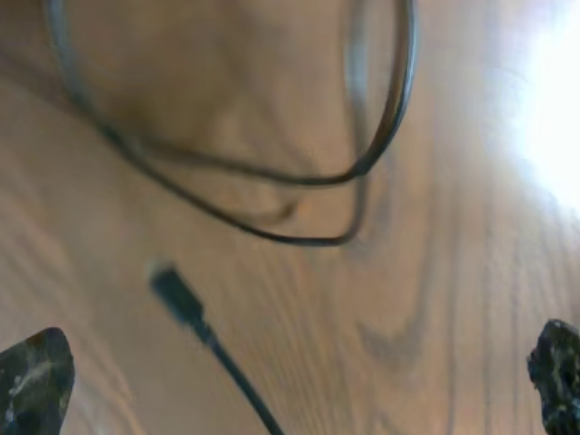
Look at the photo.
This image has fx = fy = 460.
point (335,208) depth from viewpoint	26.5 centimetres
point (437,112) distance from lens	23.3 centimetres
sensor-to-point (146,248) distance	30.1 centimetres
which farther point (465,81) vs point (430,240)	Point (430,240)
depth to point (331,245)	27.4 centimetres
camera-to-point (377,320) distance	28.8 centimetres
